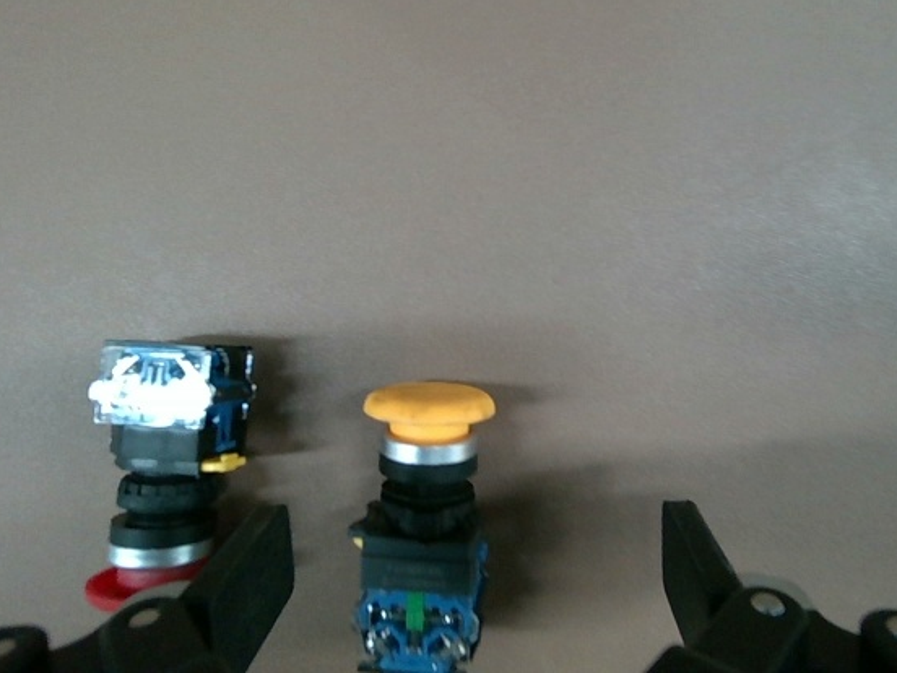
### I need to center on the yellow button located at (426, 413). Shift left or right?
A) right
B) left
B)

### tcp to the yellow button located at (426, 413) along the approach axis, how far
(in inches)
0.7 in.

